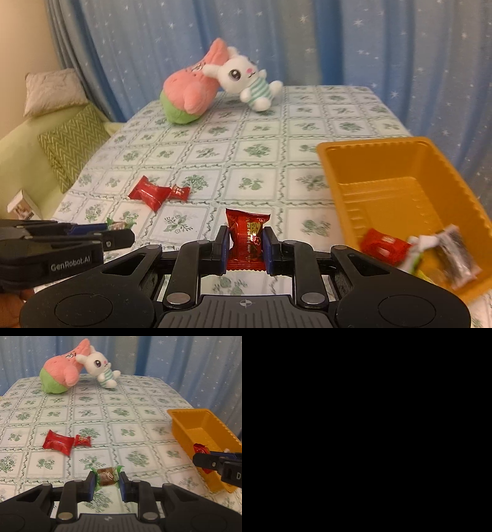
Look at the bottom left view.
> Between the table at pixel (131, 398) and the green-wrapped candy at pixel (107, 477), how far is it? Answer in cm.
43.1
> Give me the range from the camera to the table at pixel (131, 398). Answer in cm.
52.7
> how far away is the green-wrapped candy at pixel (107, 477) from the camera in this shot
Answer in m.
0.136
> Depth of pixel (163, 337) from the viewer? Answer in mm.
665
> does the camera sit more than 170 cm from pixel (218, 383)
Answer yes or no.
No.
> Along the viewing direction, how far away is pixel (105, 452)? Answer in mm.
326
